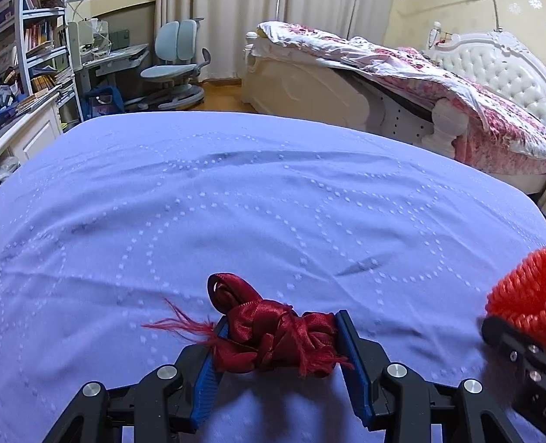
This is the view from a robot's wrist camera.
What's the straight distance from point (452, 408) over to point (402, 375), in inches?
0.8 inches
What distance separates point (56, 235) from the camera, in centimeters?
Close to 16.4 centimeters.
